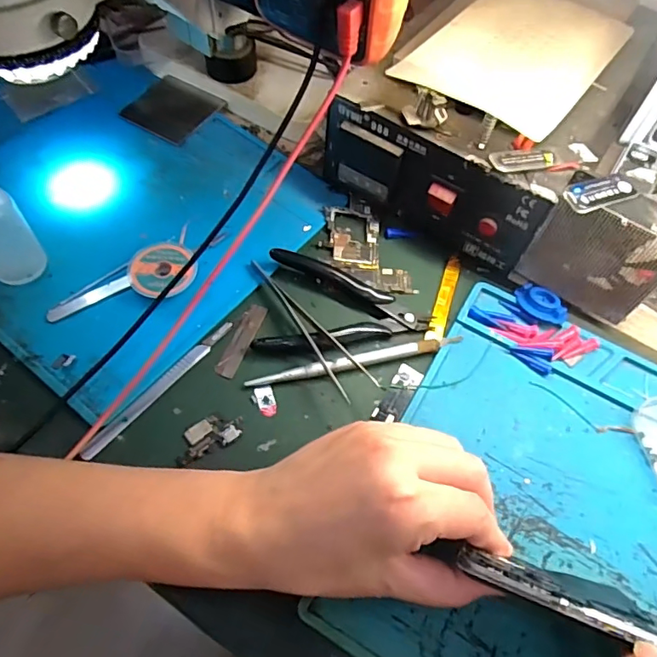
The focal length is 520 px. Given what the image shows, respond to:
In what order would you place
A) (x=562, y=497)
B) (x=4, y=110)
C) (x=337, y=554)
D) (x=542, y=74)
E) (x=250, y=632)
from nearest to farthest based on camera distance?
(x=337, y=554) < (x=250, y=632) < (x=562, y=497) < (x=542, y=74) < (x=4, y=110)

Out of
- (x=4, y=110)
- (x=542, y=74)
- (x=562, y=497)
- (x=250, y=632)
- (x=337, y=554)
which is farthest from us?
(x=4, y=110)

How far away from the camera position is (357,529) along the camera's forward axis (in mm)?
220

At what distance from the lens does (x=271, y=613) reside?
263 millimetres

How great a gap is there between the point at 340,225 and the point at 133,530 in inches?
9.92

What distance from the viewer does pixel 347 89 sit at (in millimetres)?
347

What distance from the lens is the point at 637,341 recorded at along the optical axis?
14.49 inches

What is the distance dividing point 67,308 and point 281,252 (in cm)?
14.6

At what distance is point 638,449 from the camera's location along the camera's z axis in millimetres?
318

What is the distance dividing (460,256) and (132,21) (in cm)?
38.2

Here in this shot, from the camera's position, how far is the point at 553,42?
360 millimetres

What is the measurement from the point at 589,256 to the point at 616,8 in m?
0.20

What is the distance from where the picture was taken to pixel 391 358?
339 millimetres

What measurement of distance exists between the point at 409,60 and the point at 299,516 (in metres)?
0.28

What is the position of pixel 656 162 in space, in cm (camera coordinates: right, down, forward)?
(28.7, -14.5, 45.6)

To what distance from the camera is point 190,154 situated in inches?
16.42

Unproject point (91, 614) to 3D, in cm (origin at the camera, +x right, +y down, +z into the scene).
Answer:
(-48.0, 57.8, 105.6)

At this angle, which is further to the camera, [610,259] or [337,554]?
[610,259]

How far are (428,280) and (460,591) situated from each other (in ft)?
0.69

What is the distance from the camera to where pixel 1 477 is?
0.25m

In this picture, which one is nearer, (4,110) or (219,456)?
(219,456)

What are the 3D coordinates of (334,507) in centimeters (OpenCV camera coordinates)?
(0.3, 7.8, 22.7)
